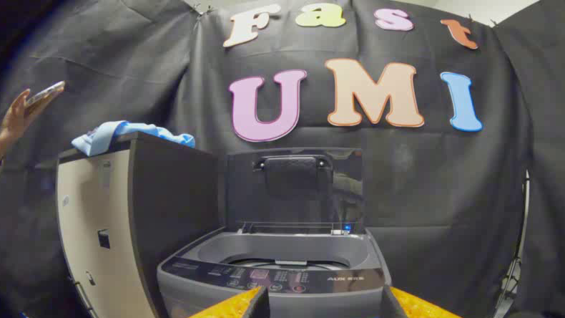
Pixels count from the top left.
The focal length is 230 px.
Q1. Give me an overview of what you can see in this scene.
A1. A grey top-loading machine stands in front of a black fabric backdrop, and large colourful letters hang above it. To its left is a cabinet with a black side and a lighter front, and a hand holding a phone-like object reaches in at the left edge. The yellow tips of your gripper show at the bottom.

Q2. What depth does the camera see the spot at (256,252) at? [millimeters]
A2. 498

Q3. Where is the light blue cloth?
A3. The light blue cloth is on top of the cabinet on the left.

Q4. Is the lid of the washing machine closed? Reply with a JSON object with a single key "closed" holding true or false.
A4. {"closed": false}

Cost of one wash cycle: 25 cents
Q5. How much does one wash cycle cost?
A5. 25 cents

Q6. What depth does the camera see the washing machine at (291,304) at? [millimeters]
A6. 245

